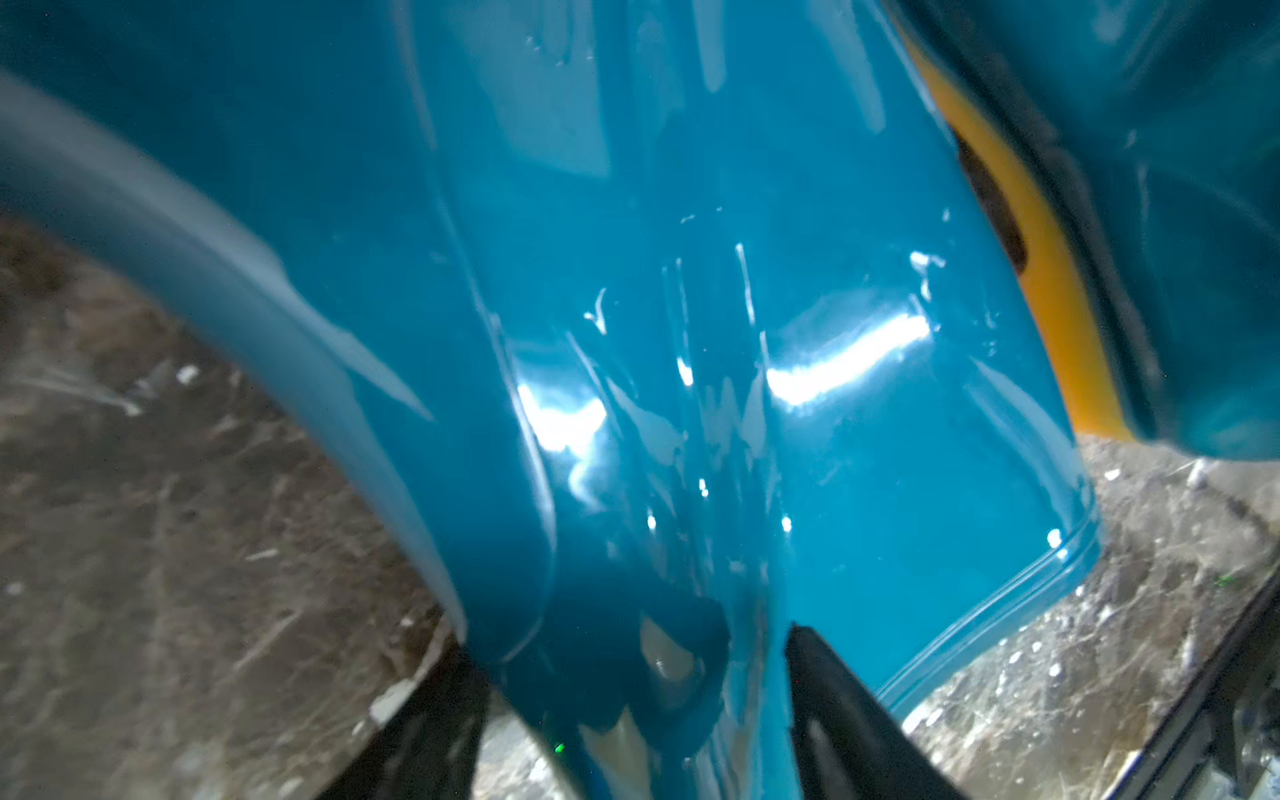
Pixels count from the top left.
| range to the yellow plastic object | 0.133 m. |
